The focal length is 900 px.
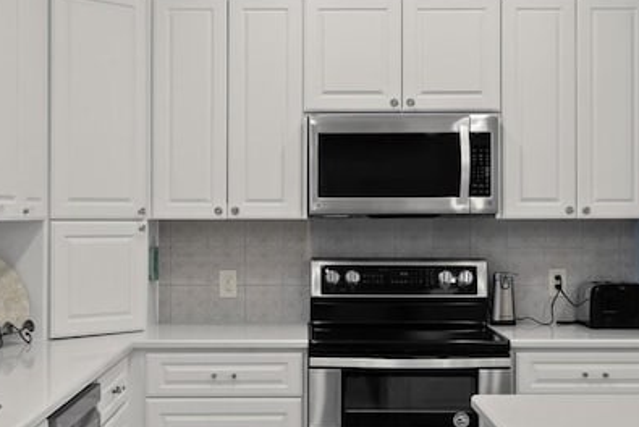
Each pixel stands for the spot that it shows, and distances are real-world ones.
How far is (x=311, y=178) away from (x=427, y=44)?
727 millimetres

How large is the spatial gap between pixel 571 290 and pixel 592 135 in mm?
729

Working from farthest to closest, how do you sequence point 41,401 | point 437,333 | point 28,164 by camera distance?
point 437,333 > point 28,164 > point 41,401

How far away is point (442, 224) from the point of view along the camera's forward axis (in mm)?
3984

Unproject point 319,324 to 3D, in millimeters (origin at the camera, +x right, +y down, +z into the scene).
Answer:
(0, 463, 3781)

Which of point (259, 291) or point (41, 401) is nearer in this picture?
point (41, 401)

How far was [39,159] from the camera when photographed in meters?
3.27

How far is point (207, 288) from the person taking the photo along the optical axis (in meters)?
3.97

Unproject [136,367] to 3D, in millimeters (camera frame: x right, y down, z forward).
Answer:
(-683, 577, 3374)

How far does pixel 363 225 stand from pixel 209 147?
780mm

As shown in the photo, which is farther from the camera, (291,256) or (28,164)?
(291,256)

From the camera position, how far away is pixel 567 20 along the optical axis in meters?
3.67

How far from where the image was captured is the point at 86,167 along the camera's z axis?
3429 millimetres

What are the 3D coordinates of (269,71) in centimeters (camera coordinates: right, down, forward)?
(-20, -57, 365)

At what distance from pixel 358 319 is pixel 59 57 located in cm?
159

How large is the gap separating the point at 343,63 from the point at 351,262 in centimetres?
83

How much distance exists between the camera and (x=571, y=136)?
3678mm

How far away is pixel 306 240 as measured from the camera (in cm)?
397

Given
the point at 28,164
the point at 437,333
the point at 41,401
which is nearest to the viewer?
the point at 41,401

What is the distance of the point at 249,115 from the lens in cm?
366

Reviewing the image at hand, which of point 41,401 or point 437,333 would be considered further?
point 437,333

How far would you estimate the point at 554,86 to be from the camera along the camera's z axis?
3.68 m

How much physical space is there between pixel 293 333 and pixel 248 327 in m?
0.31
